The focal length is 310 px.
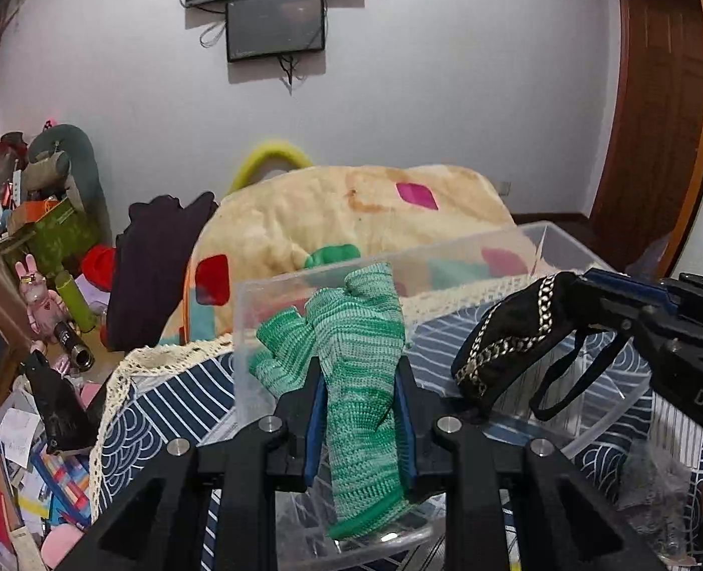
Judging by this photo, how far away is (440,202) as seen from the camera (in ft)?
2.138

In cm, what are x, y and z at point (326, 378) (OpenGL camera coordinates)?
(-0.9, -3.2, -10.1)

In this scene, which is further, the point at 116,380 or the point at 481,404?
the point at 116,380

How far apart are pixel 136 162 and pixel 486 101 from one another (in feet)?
5.741

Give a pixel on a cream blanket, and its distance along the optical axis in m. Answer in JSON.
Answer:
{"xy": [351, 206], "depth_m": 0.583}

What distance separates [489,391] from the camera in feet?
0.469

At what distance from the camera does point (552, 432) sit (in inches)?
5.98

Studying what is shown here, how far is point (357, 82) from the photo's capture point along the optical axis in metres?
1.139

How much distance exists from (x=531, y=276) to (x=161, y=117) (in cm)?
147.4

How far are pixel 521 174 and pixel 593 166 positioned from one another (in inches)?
29.21

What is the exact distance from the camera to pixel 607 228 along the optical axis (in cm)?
159.9

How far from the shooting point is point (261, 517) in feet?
0.153

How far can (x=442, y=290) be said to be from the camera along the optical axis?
0.778ft

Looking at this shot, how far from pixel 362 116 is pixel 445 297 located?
1.265m

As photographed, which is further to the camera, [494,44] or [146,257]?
[494,44]

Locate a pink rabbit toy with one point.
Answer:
[40,301]

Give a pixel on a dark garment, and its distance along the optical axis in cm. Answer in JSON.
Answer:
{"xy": [156, 266], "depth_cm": 50.5}

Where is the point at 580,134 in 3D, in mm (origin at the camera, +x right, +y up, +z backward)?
(1499, 1004, -1430)

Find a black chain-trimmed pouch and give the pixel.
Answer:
(506, 351)

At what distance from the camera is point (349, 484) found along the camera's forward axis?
0.080 metres

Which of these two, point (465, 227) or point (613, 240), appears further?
point (613, 240)

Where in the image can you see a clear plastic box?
(551, 246)

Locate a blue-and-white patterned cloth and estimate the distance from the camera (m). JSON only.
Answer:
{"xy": [161, 416], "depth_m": 0.184}
